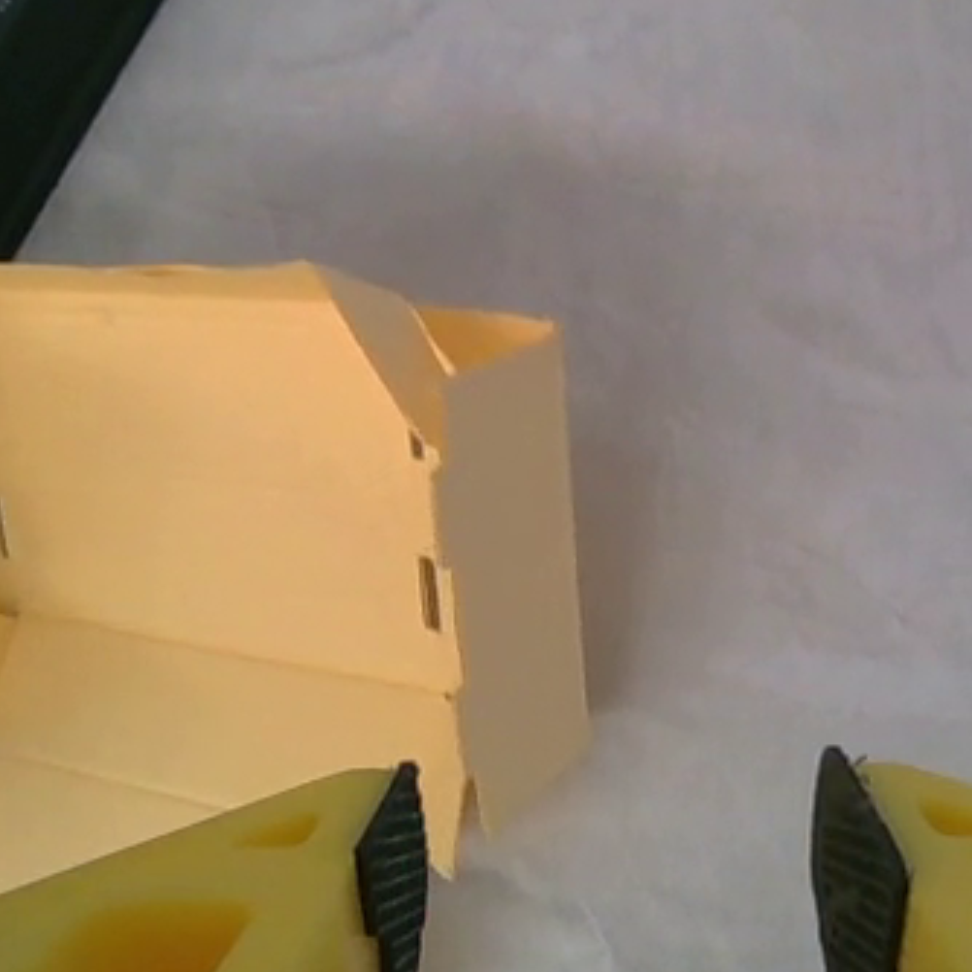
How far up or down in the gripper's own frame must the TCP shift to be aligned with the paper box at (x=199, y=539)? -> Move the gripper 9.3 cm down.
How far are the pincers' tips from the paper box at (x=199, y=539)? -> It's 23.1 cm.
